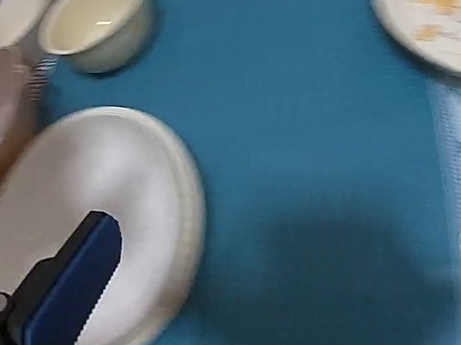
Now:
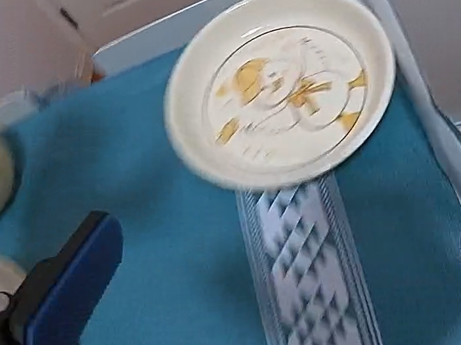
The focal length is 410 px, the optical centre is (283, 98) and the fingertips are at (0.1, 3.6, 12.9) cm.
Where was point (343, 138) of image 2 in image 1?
out of view
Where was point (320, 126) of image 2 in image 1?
out of view
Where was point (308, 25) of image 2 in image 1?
out of view
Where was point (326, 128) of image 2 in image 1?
out of view
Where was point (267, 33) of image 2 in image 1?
out of view
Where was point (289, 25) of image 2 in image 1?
out of view
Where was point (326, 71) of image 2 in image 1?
out of view
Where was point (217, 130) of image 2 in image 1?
[416, 27]
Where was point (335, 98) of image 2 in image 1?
out of view
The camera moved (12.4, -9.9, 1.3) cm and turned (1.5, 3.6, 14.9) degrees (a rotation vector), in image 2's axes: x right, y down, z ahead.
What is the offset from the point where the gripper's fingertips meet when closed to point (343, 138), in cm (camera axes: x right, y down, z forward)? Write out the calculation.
Same point in image 1: out of view, so can't triangulate
Depth: about 27.2 cm
Right of the camera = (x - centre x) * depth / focal length = (343 - 283) * 27.2 / 410 = 4.0 cm
Down from the camera = (y - centre y) * depth / focal length = (138 - 98) * 27.2 / 410 = 2.7 cm
Offset = (right, down, depth) - fingertips = (4.0, 2.7, 27.2) - (0.1, 3.6, 12.9) = (3.9, -0.9, 14.3) cm
Would closing now pinch that exact spot? no
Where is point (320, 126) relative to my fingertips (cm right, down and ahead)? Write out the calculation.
Same point in image 1: out of view, so can't triangulate
Depth: about 28.9 cm
Right of the camera = (x - centre x) * depth / focal length = (320 - 283) * 28.9 / 410 = 2.6 cm
Down from the camera = (y - centre y) * depth / focal length = (126 - 98) * 28.9 / 410 = 2.0 cm
Offset = (right, down, depth) - fingertips = (2.6, 2.0, 28.9) - (0.1, 3.6, 12.9) = (2.5, -1.6, 16.0) cm
Would closing now pinch that exact spot? no
